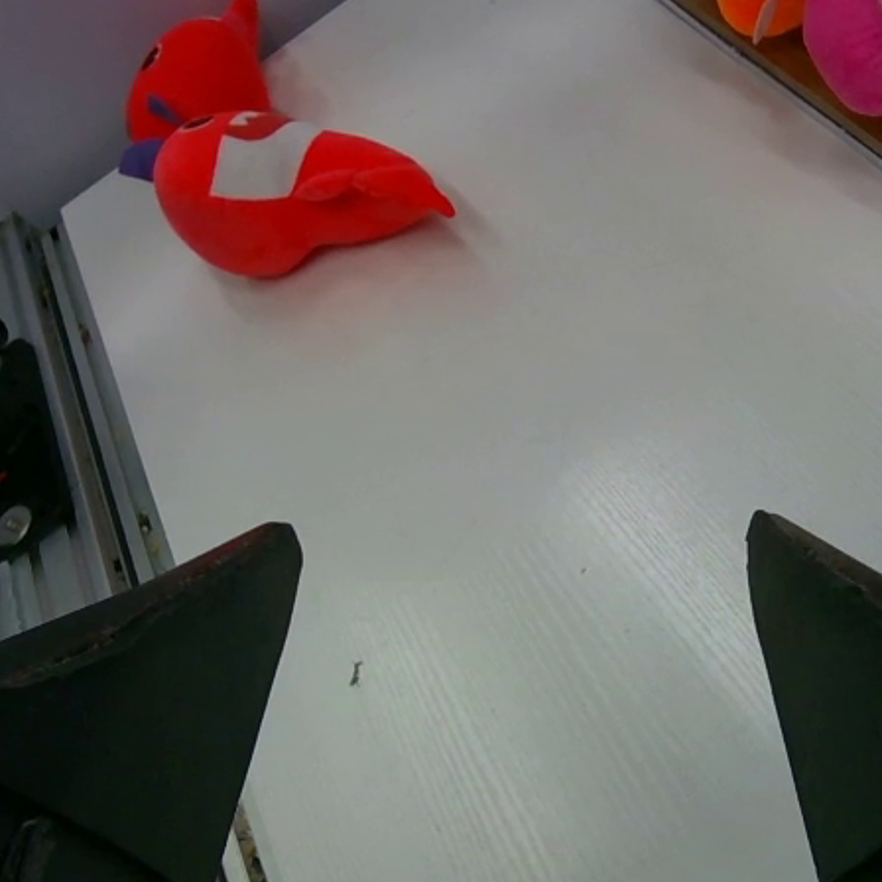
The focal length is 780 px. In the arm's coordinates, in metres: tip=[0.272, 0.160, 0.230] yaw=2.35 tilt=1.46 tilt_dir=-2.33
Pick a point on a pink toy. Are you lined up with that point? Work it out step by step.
Pink toy: at (879, 10)
Where the gripper would land if lowered straight down: (685, 750)
Error right in the image ≈ 0.135 m
Error up in the image ≈ 0.279 m
Image right, in the arm's axes = (cos(yaw), sin(yaw)) = (cos(2.35), sin(2.35)) = (-0.703, 0.711)
Image up, in the arm's axes = (-sin(yaw), cos(yaw)) = (-0.711, -0.703)
Move = error right × image right + error up × image up = 0.135 × (-0.703, 0.711) + 0.279 × (-0.711, -0.703) = (-0.293, -0.100) m
Goal = tip + move = (0.272, 0.160) + (-0.293, -0.100) = (-0.021, 0.060) m
Distance to move = √((-0.293)² + (-0.100)²) = 0.310 m
Lined up (within 0.02 m)? 0.310 ≥ 0.02, so no
